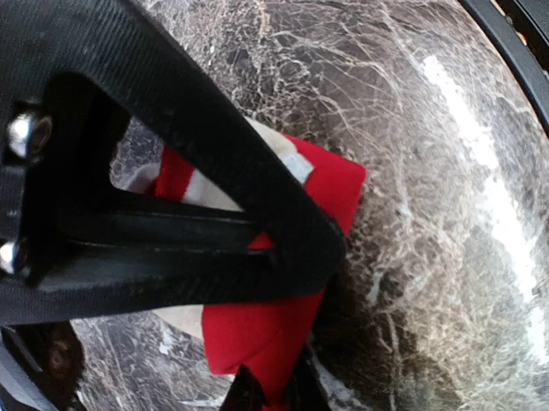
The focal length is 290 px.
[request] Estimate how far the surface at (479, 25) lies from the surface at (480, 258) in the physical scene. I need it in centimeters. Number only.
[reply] 7
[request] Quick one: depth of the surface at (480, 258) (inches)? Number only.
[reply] 3
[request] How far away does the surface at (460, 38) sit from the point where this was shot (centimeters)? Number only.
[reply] 7
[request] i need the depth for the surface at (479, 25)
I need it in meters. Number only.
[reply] 0.06
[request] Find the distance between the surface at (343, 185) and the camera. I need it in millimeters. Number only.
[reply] 76
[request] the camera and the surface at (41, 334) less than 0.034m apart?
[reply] no
